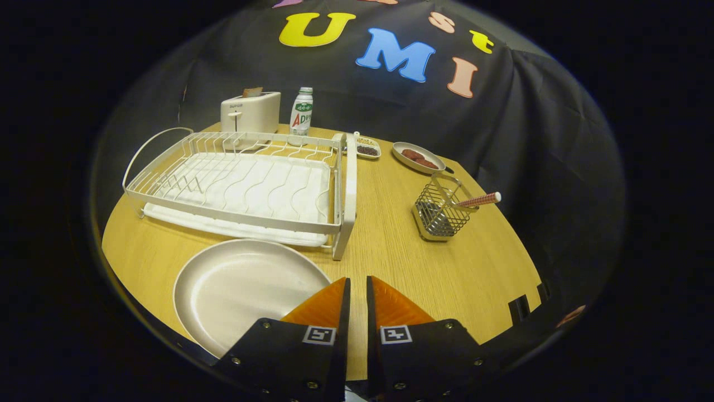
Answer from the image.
Q1. whats closer to the camera the point at (374, 109) or the plate located at (245, 287)
A1. The plate located at (245, 287) is closest.

Q2. In this picture, how far from the camera is the spoon located at (478, 200)? Report lengths in inches.
A2. About 8.4 inches.

Q3. Can you estimate how far the plate located at (245, 287) is from the point at (253, 312)? Report lengths in inches.
A3. It comes to 1.3 inches.

